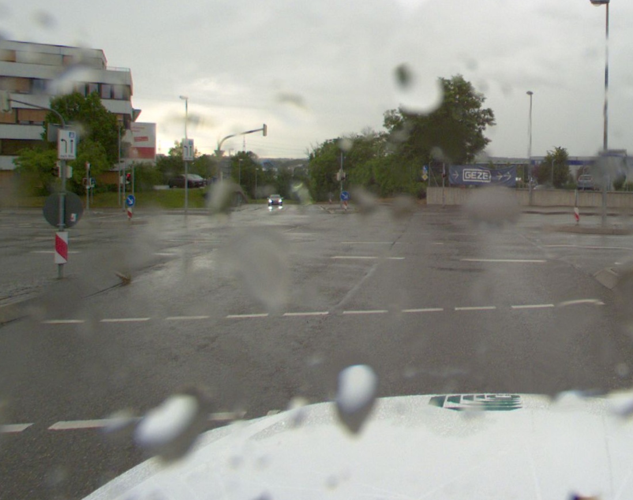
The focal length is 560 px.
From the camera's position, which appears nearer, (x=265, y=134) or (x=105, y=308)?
(x=105, y=308)

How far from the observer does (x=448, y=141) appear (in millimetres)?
47521

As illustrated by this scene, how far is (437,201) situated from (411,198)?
426 inches

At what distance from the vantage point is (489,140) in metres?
45.8

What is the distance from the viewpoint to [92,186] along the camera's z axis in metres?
58.1

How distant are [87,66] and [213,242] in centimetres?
5646

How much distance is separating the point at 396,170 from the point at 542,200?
3054 centimetres

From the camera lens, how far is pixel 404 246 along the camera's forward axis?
46.9ft

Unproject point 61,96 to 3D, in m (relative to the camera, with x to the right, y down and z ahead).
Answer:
(-23.78, -15.10, 61.97)

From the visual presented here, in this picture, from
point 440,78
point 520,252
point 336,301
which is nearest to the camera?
point 336,301

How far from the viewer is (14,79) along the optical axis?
6615cm

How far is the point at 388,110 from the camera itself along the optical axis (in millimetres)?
57348

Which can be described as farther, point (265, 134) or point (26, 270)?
point (265, 134)

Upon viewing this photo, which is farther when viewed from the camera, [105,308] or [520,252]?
[520,252]

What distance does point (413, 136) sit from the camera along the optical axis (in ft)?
165

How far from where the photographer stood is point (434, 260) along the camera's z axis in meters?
11.5

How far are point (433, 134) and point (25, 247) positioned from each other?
139 feet

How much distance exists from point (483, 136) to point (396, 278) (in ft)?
145

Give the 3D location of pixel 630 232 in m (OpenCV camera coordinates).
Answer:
(10.00, -0.39, 16.15)

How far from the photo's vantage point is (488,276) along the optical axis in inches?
352

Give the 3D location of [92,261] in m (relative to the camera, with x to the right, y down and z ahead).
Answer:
(-3.42, 0.12, 10.45)

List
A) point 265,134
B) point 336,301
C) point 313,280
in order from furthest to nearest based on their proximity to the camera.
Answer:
point 265,134 → point 313,280 → point 336,301

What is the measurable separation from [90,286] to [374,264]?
474 cm
